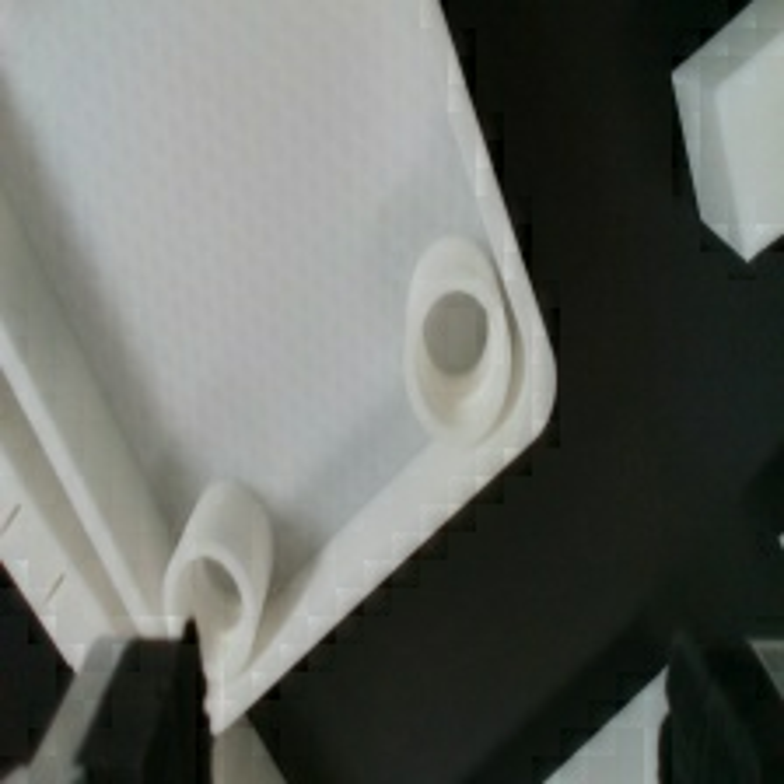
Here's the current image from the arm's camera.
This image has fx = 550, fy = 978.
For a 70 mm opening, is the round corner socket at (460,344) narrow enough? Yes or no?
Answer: Yes
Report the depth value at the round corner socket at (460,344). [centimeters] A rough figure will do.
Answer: The depth is 19 cm.
